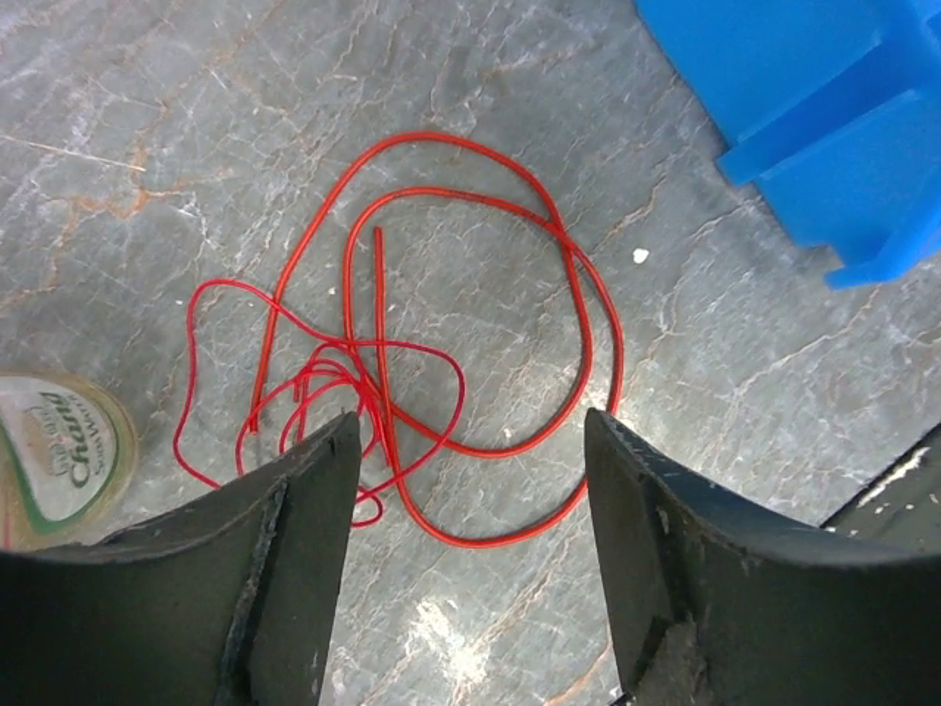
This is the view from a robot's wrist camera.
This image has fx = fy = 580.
Would rotating the camera to the right push the blue bin at column 818, row 88 further from the centre of view? no
Compared with the left side of the image, does the right side show more or less of the blue bin at column 818, row 88? more
